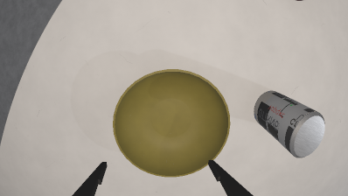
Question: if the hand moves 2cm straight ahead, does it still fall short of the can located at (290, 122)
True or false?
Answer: True

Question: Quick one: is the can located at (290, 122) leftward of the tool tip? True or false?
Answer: False

